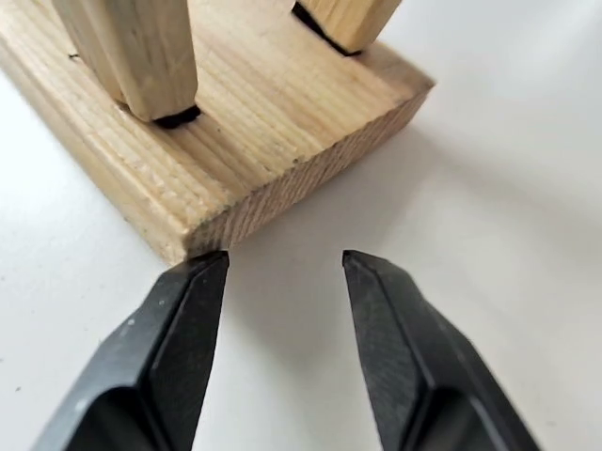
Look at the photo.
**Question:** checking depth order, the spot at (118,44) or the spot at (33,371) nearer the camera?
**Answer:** The spot at (118,44)

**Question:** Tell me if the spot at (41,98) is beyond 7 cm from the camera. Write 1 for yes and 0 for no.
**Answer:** 1

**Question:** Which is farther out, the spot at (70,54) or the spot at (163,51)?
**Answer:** The spot at (70,54)

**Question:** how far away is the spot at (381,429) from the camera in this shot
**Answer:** 6.7 cm

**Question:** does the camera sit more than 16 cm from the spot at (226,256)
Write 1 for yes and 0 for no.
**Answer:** 0

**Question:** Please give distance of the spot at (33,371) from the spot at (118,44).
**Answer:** 10.3 cm

